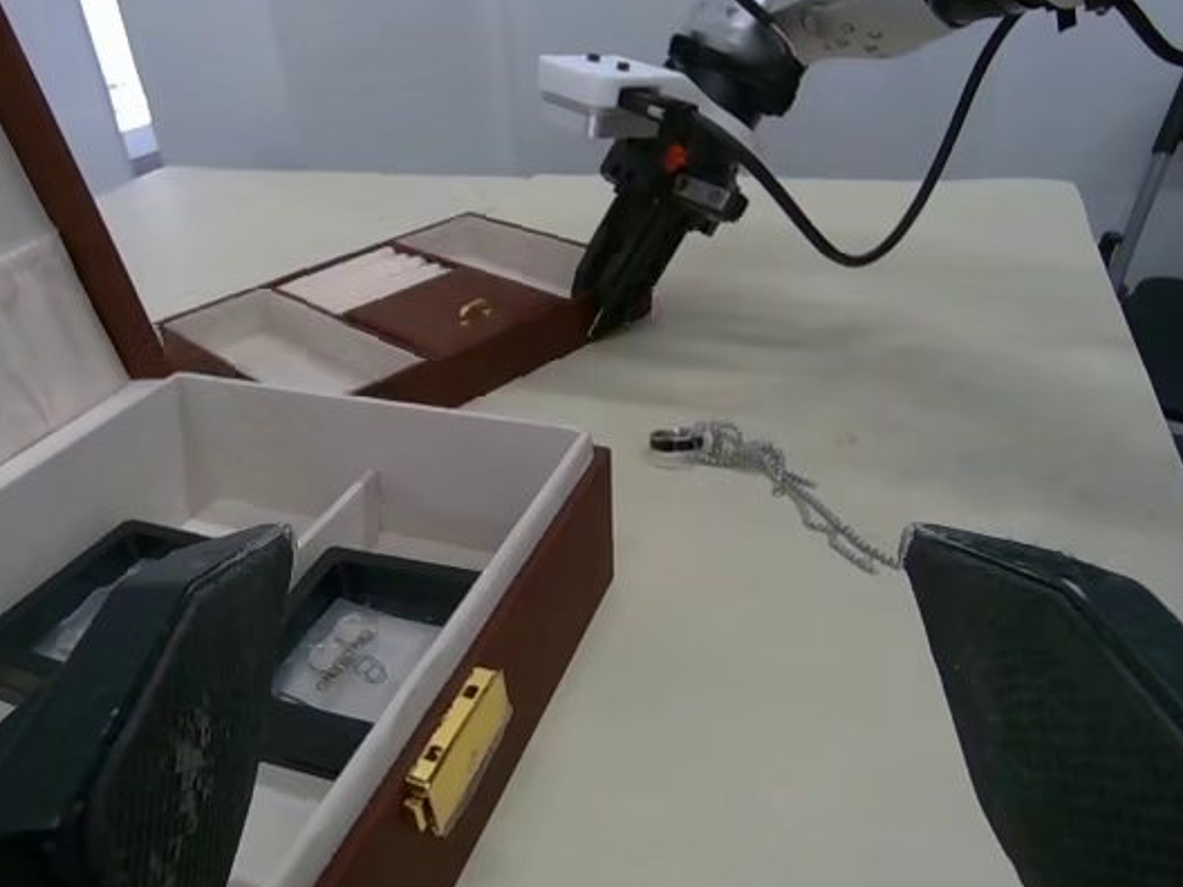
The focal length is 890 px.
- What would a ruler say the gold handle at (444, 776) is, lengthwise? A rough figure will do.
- I'd put the gold handle at (444, 776) at 36 mm.
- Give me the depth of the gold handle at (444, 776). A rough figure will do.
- Estimated at 176 mm.
